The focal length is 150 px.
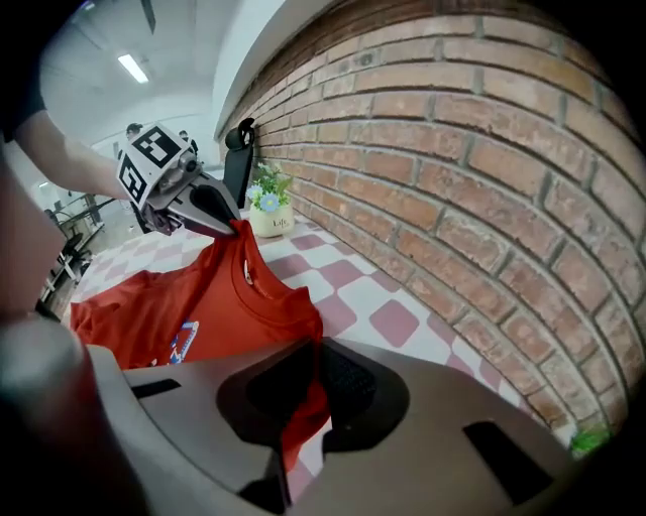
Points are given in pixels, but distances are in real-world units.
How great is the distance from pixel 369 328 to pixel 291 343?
0.16 m

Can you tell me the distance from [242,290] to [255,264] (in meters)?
0.04

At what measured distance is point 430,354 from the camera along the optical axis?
0.18 m

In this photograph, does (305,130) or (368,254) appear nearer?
(368,254)

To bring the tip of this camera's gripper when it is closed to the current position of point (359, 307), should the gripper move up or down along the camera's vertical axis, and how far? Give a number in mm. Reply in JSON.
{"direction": "down", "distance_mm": 23}

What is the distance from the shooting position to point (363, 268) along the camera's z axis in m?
0.33

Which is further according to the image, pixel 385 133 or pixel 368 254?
pixel 368 254

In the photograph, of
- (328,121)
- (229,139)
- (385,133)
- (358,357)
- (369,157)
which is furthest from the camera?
(229,139)

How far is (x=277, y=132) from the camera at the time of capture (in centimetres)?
51.2

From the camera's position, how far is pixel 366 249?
1.140 ft

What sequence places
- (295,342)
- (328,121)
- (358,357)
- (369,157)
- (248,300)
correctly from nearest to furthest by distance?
(358,357)
(295,342)
(248,300)
(369,157)
(328,121)

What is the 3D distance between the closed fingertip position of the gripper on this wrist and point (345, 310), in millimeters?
145

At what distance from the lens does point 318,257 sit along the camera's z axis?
346 mm

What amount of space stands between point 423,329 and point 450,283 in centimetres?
9.1

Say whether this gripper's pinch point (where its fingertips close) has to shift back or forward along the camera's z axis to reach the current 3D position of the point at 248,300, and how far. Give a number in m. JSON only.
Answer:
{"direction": "forward", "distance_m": 0.080}

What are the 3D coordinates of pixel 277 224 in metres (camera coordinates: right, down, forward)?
(-0.110, -0.102, 0.381)

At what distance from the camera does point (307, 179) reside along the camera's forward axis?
45.4cm

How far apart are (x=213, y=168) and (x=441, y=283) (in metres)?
2.02

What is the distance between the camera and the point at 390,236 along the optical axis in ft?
0.94

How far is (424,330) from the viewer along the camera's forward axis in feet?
0.71

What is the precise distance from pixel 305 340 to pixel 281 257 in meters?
0.25

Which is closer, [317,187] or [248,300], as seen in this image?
[248,300]

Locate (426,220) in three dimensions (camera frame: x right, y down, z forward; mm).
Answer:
(180, -73, 221)

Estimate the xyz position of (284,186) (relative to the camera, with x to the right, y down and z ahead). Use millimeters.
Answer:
(-95, -206, 378)

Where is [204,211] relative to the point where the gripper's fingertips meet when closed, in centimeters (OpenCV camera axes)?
(-15.4, -12.7, 7.2)

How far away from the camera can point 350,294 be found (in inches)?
10.58

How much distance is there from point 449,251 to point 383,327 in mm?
164
